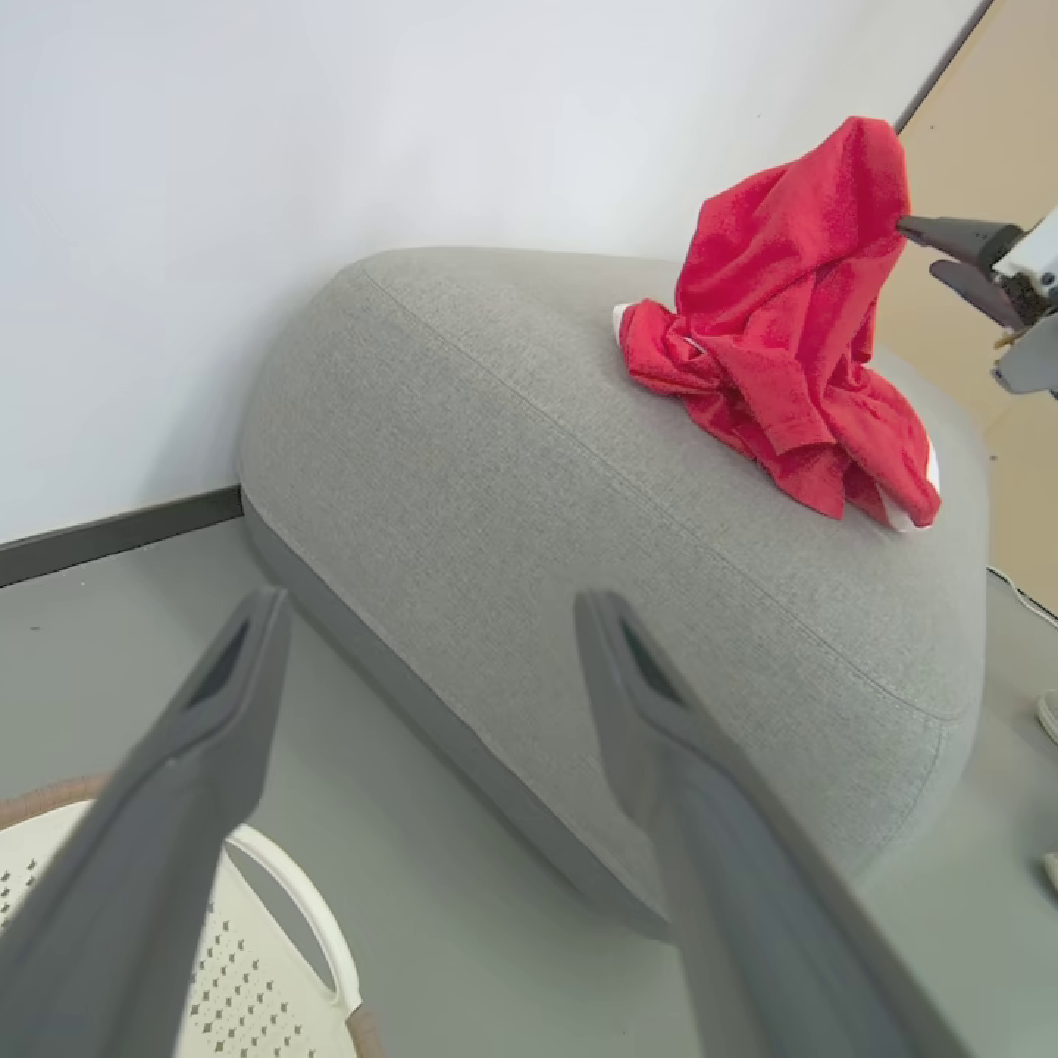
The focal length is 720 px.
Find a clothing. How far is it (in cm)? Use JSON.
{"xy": [785, 338], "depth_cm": 43.2}
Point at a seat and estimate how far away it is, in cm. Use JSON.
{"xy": [535, 485], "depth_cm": 45.3}
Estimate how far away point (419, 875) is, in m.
0.526
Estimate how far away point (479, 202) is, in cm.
66.7
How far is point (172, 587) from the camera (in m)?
0.627
